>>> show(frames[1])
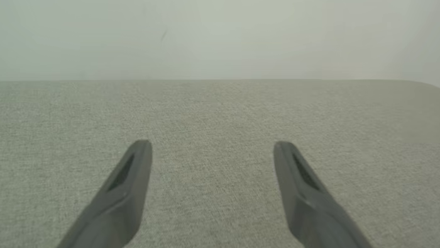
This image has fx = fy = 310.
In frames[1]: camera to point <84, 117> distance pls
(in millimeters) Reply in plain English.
Looks like 220 millimeters.
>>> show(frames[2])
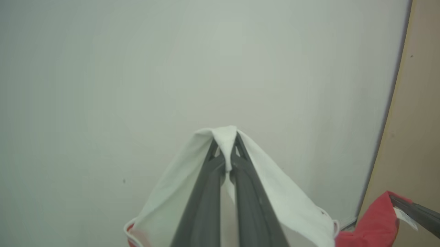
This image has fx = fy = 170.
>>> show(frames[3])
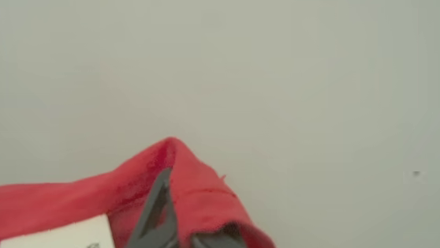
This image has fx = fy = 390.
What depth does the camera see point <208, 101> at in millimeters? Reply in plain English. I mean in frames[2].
456 millimeters or so.
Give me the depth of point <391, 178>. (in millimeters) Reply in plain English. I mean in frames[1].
It's about 236 millimeters away.
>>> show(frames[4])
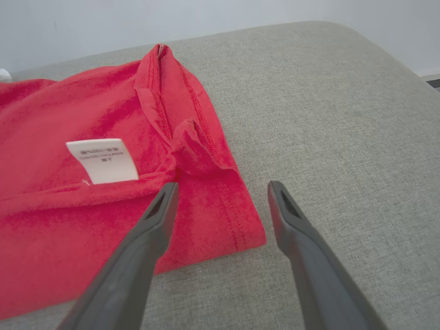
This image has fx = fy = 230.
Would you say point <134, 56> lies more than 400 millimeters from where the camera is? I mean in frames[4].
No.
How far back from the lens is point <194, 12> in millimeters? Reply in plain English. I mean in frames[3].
Maybe 454 millimeters.
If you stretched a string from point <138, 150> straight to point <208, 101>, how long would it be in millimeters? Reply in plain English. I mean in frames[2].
Just about 220 millimeters.
